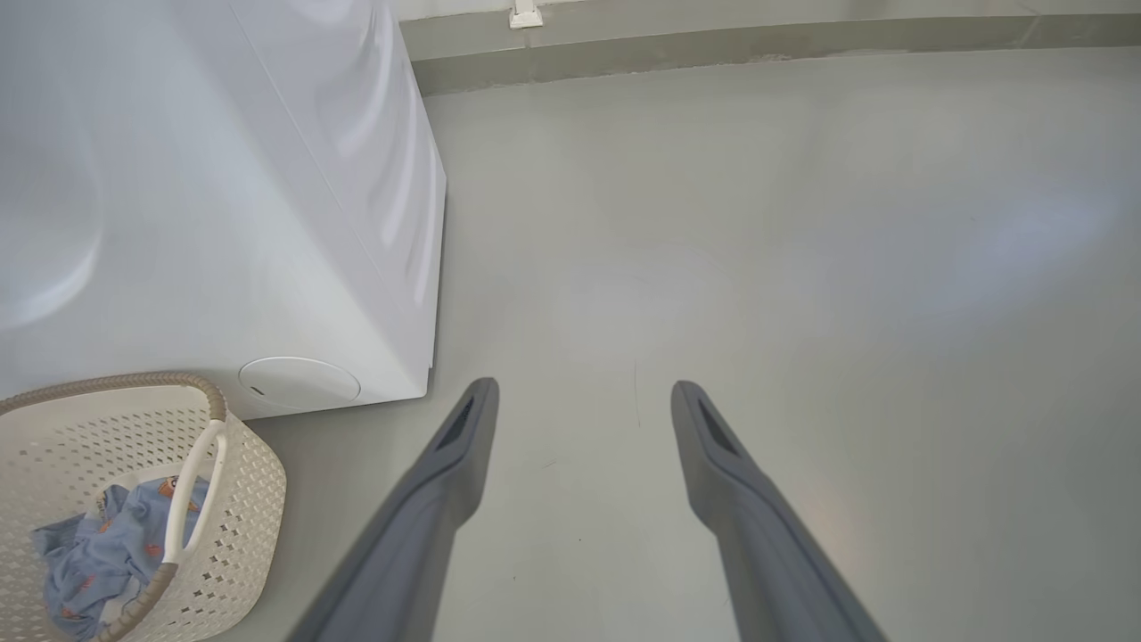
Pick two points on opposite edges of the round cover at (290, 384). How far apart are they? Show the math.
Physical span ≈ 10.7 cm
Opposite edges: (242, 384), (359, 384)
Span in pixels = 359 - 242 = 117 px
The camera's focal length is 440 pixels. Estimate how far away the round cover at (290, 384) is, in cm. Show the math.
Distance = focal length · physical span / span in pixels = 440 · 10.7 / 117 = 40.2 cm
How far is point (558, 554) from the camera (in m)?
0.368
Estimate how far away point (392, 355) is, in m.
0.401
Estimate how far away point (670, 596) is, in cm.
34.2
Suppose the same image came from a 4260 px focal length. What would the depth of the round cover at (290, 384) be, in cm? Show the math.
Distance = focal length · physical span / span in pixels = 4260 · 10.7 / 117 = 389.6 cm
